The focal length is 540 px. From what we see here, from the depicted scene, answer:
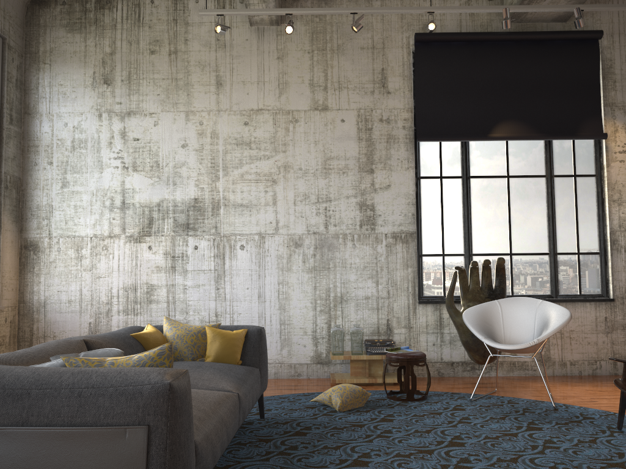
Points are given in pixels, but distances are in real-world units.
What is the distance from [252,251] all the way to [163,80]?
2.57 m

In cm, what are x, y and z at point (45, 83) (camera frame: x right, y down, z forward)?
(-356, -224, 721)

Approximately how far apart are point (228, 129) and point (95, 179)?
6.11 ft

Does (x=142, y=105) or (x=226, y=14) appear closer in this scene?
(x=226, y=14)

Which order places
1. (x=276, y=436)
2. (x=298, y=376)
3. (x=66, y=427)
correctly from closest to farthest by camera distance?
(x=66, y=427) → (x=276, y=436) → (x=298, y=376)

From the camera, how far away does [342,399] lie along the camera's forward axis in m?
5.03

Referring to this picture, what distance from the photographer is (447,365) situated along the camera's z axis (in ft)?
22.8

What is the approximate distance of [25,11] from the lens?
727cm

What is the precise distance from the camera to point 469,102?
7.16 meters

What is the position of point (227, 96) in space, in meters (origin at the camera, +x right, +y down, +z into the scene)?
(-1.14, -2.06, 7.19)

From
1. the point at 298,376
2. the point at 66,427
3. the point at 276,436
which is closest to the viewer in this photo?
the point at 66,427

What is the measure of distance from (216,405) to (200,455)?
0.61 m

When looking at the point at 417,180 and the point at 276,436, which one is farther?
the point at 417,180

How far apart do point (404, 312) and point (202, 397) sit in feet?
14.2

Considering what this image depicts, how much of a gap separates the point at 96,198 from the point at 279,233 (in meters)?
2.44

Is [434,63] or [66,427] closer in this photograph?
[66,427]

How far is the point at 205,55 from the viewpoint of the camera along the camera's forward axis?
7.23m

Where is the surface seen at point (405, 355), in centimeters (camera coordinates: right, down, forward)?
(94, 105, 548)

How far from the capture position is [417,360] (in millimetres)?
5475

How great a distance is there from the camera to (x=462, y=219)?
718 cm

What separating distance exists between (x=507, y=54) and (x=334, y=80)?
7.62 ft

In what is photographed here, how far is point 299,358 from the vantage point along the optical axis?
22.8ft

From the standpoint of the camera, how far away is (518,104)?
7153 mm
